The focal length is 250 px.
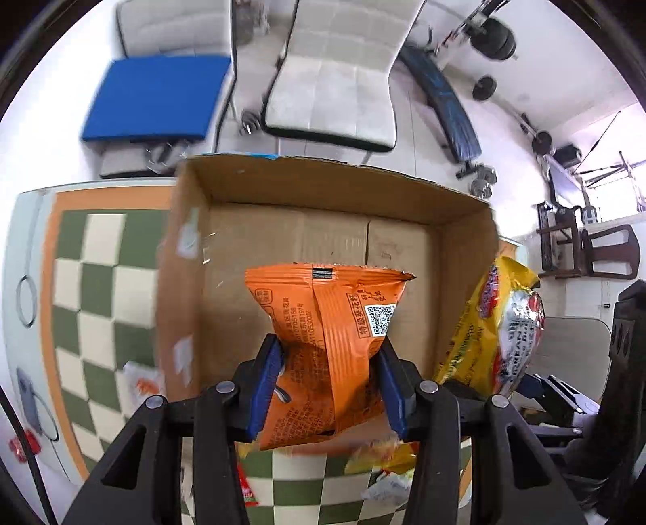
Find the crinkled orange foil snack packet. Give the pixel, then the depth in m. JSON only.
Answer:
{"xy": [327, 335], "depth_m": 0.094}

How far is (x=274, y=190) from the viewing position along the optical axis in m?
0.25

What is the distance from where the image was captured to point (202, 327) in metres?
0.26

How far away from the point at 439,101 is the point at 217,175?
4.872 feet

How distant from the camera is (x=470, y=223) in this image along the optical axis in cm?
27.4

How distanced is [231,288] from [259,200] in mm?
108

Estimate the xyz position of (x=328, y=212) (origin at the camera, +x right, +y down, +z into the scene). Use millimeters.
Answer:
(5, -78, 304)

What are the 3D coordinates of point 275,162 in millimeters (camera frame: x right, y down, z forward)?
(-42, -96, 194)

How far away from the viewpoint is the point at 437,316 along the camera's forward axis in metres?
0.33

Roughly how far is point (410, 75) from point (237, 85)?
1190mm

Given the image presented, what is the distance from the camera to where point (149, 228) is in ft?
0.87

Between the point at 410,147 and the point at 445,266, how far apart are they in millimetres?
1155

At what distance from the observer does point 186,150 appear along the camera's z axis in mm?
543

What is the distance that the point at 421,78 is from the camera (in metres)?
1.04

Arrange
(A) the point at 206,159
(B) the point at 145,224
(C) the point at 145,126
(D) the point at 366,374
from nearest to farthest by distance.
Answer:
1. (D) the point at 366,374
2. (A) the point at 206,159
3. (B) the point at 145,224
4. (C) the point at 145,126

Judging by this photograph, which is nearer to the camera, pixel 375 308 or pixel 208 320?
pixel 375 308

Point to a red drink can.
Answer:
(34,441)

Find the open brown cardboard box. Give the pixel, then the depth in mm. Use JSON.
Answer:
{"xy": [323, 242], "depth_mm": 302}

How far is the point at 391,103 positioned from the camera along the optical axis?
0.70m

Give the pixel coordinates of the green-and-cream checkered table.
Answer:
[101, 283]

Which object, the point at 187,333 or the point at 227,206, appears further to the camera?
the point at 227,206
